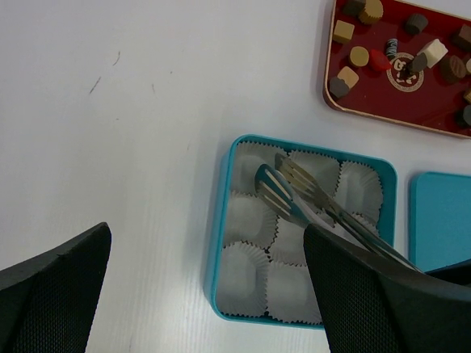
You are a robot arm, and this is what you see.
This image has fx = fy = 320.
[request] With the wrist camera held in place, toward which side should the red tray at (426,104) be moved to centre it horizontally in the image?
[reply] Left.
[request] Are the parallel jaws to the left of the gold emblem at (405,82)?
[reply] Yes.
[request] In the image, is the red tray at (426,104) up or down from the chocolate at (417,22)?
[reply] Down.
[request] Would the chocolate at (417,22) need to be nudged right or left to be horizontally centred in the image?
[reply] Left.
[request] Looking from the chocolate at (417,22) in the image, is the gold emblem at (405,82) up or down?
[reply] Down.
